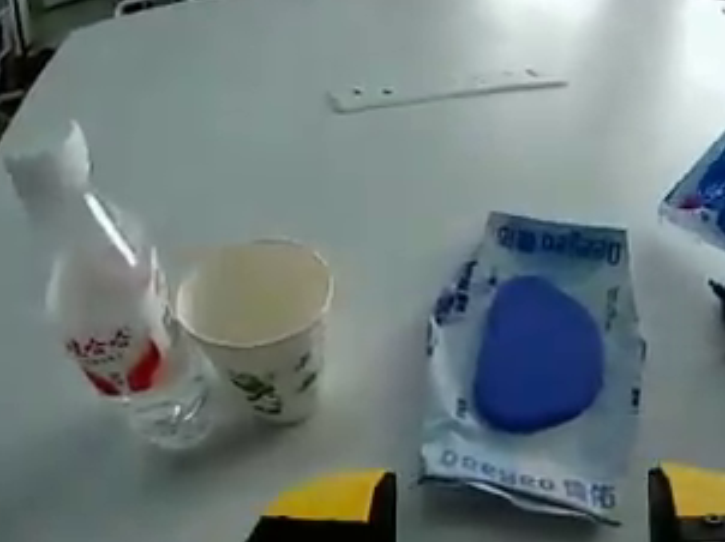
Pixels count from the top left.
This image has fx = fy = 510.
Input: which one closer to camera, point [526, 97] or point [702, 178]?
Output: Point [702, 178]
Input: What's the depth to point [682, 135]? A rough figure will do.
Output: 19 inches
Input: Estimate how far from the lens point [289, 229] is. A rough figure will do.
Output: 15 inches
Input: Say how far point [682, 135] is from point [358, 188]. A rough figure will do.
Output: 15 inches
